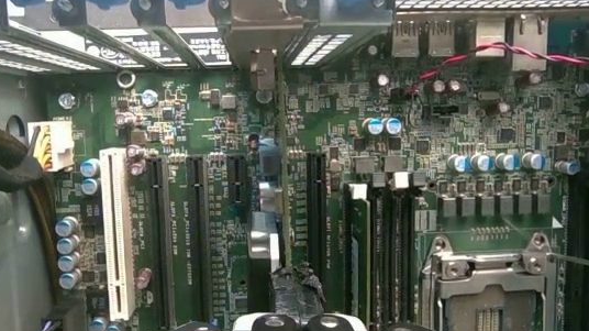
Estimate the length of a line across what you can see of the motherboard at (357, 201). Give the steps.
Actual size ≈ 27.3 cm
Opposite edges: (57, 192), (567, 208)
Size in pixels = √((567 − 57)² + (208 − 192)²) = 510 px
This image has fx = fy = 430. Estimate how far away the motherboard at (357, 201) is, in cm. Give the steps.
Depth = focal length × actual size / size in pixels = 430 × 27.3 / 510 = 23.0 cm
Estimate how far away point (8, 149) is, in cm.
17.9
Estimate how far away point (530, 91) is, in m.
0.229
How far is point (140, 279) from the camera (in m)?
0.222
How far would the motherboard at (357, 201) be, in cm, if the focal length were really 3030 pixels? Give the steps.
Depth = focal length × actual size / size in pixels = 3030 × 27.3 / 510 = 162.2 cm
